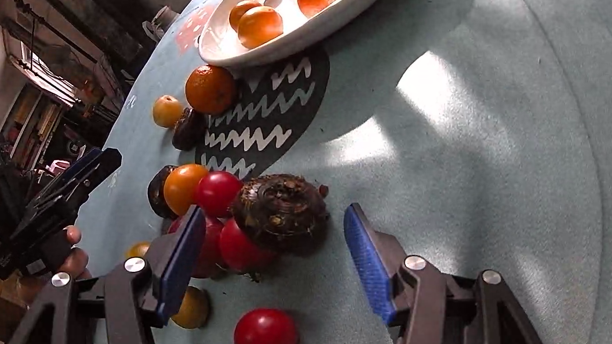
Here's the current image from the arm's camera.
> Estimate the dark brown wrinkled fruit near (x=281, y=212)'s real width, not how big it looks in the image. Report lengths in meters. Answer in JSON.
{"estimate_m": 0.044}
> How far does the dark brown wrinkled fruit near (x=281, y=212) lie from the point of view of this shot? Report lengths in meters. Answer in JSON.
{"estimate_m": 0.117}
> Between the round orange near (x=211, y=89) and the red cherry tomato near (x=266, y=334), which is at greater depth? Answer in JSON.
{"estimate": "round orange"}
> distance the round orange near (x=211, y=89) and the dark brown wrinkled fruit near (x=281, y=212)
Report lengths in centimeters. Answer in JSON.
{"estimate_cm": 14.6}
